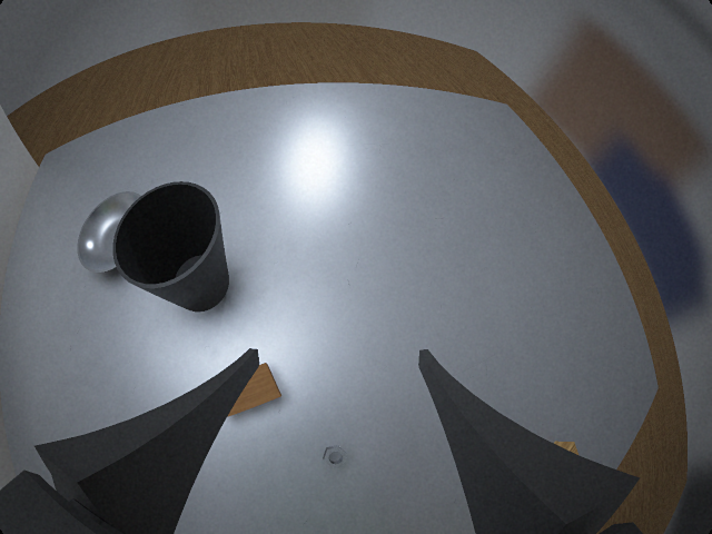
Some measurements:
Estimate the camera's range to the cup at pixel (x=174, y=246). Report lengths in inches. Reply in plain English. I'd say 9.0 in.
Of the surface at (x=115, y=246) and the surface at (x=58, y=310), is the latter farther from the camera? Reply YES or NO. YES.
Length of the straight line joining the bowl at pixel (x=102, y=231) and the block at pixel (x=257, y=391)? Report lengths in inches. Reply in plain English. I'd say 11.0 in.
